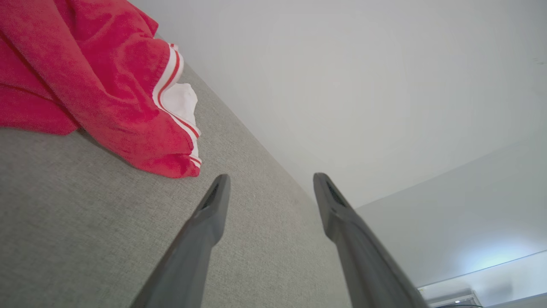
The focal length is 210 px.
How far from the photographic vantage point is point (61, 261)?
4.86 inches

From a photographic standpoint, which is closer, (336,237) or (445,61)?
(336,237)

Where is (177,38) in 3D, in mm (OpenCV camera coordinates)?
(-209, -244, 462)

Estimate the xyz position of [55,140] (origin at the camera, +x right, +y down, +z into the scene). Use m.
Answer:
(-0.161, -0.006, 0.150)

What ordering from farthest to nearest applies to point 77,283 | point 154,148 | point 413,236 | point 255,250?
point 413,236
point 255,250
point 154,148
point 77,283

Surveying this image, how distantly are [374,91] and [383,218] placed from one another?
619 millimetres

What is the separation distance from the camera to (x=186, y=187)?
0.730 ft

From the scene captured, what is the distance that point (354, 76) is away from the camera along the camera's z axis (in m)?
0.516

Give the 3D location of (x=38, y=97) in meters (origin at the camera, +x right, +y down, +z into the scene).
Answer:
(-0.153, -0.033, 0.130)

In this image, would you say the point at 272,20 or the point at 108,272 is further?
the point at 272,20

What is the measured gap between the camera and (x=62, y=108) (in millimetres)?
141

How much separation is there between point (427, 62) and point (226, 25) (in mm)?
479

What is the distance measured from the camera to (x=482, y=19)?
43.5 cm

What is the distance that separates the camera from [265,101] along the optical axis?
0.553 m

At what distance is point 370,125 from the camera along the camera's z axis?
0.602m

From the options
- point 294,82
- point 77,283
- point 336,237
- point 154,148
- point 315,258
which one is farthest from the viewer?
point 294,82

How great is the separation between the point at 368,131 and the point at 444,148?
27.8 cm

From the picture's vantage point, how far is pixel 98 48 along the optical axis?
6.22 inches

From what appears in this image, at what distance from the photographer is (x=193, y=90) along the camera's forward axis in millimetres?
335

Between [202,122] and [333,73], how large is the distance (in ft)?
1.159

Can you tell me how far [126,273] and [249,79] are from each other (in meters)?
0.455

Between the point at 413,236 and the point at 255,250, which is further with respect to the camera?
the point at 413,236

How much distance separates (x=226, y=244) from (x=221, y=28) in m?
0.431
